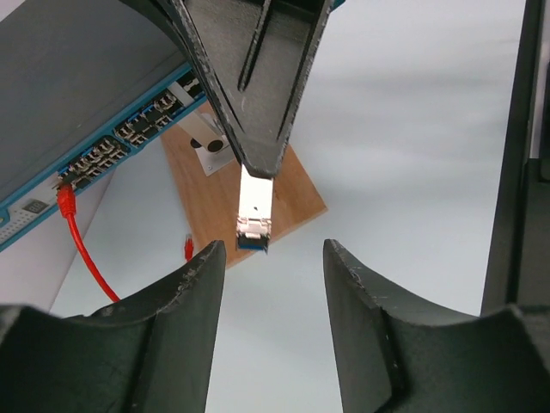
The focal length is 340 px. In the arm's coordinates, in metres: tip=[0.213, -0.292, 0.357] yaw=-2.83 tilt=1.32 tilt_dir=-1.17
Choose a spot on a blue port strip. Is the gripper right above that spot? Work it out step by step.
Blue port strip: at (107, 129)
Spot straight below the gripper: (273, 249)
Offset right in the picture ≈ -0.159 m
Offset up in the picture ≈ 0.131 m
Picture right, in the arm's axes = (cos(yaw), sin(yaw)) = (cos(-2.83), sin(-2.83)) = (-0.952, -0.307)
Picture up, in the arm's axes = (-sin(yaw), cos(yaw)) = (0.307, -0.952)
Move = offset right × picture right + offset up × picture up = -0.159 × (-0.952, -0.307) + 0.131 × (0.307, -0.952) = (0.192, -0.076) m
New position = tip + move = (0.213, -0.292) + (0.192, -0.076) = (0.405, -0.368) m
Distance to move = √(0.192² + (-0.076)²) = 0.206 m
Lined up (within 0.02 m)? 0.206 ≥ 0.02, so no
